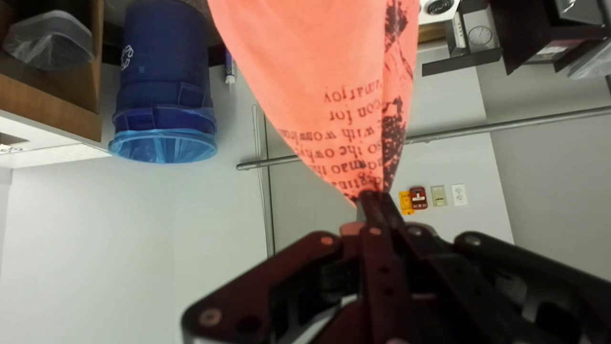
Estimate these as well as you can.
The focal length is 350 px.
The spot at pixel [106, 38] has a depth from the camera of 7.6 ft.
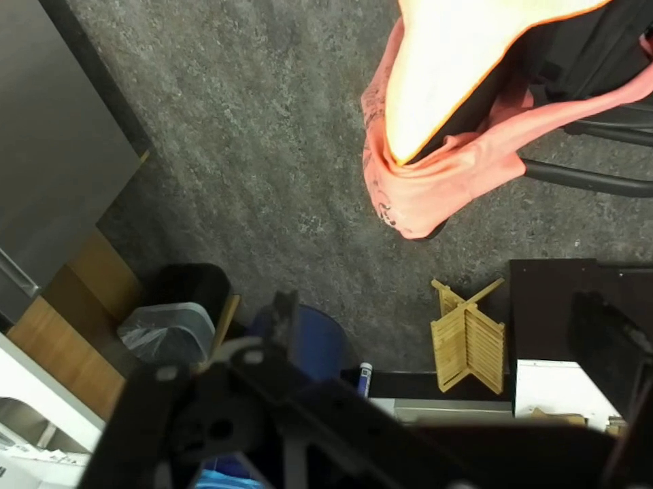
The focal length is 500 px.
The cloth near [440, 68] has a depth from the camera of 1.5 ft.
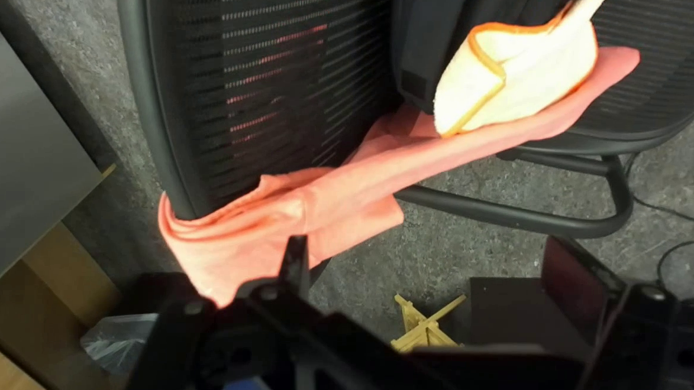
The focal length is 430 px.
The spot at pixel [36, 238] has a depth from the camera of 4.4 ft.
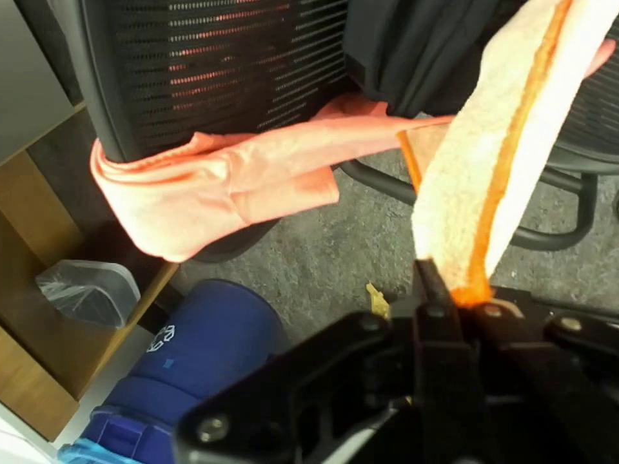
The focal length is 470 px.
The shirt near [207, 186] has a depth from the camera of 1.2 ft.
